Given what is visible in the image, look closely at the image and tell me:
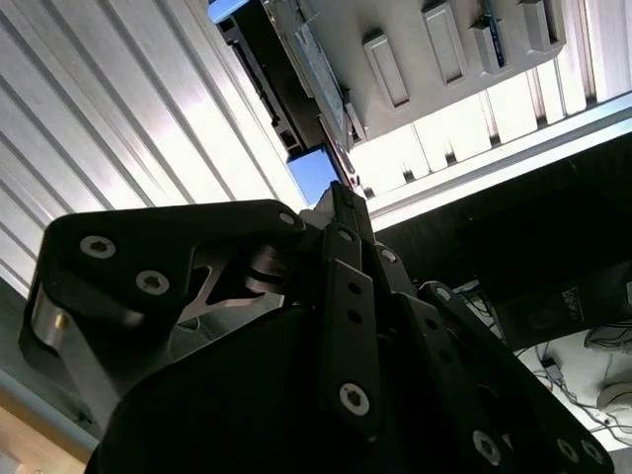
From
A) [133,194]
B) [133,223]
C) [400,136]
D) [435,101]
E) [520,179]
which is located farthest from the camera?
[520,179]

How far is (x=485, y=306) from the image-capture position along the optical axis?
1.204 meters

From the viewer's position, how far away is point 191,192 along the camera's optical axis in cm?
37.5

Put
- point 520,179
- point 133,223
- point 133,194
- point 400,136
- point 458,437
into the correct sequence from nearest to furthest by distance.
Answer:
point 458,437 < point 133,223 < point 400,136 < point 133,194 < point 520,179

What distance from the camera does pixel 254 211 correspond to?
0.108 meters

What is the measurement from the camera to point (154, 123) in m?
0.340

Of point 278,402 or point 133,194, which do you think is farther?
point 133,194

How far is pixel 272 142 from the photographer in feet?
1.137

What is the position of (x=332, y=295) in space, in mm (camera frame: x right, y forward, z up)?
(4, 86, -13)

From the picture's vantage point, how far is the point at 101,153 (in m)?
0.356

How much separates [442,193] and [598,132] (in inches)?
5.33

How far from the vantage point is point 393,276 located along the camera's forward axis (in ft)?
0.371

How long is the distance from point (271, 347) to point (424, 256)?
133.9 cm

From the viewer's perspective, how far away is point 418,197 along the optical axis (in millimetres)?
372

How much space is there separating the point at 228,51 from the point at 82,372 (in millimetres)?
293

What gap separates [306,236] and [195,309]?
39mm

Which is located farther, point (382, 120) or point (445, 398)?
point (382, 120)

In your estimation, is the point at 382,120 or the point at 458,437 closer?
the point at 458,437

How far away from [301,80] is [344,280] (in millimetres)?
113

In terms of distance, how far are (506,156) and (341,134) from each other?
0.203 metres

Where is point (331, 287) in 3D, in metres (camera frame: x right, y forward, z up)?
(0.004, 0.089, -0.012)

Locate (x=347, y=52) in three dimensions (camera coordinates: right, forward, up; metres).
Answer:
(0.025, 0.297, 0.139)

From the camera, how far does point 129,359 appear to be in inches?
2.74
